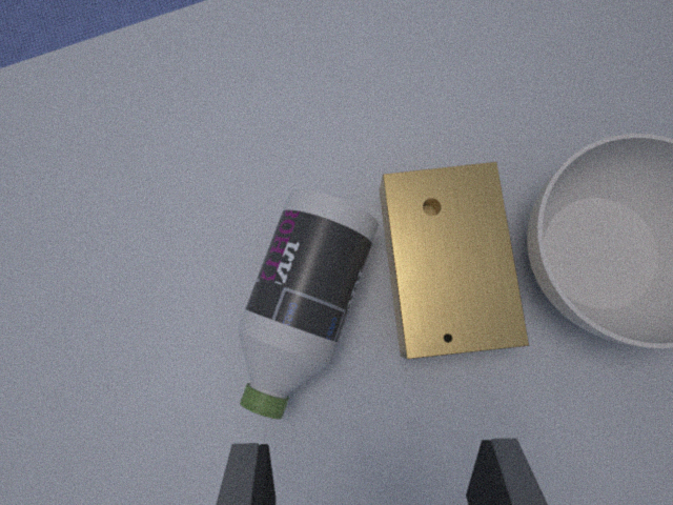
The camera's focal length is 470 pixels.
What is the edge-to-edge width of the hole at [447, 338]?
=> 0.6 cm.
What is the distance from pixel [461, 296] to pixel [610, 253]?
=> 12.8 cm.
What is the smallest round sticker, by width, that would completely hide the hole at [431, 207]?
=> 1.3 cm.
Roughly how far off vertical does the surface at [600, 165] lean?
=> 25°.
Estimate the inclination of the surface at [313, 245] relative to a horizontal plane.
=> 1°.
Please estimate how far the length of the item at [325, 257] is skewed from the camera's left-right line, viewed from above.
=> 71°.
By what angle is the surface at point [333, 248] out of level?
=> 21°.
